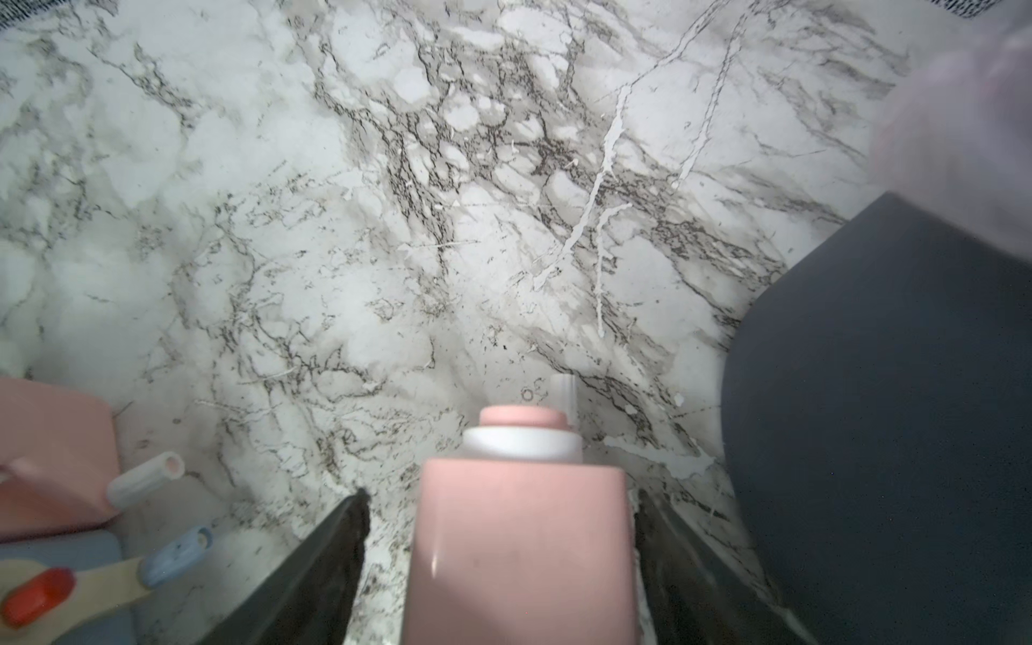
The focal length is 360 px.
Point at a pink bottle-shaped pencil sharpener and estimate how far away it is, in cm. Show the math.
Location: (522, 547)
Edges: (415, 525), (631, 525)
Span in the image = 631 − 415 = 216 px
Actual span ≈ 4.9 cm
Distance from the camera = focal length × actual span ÷ span in the image = 360 × 4.9 ÷ 216 = 8.2 cm
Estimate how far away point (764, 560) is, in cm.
13.9
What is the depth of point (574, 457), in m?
0.09
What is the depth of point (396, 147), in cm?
21.9
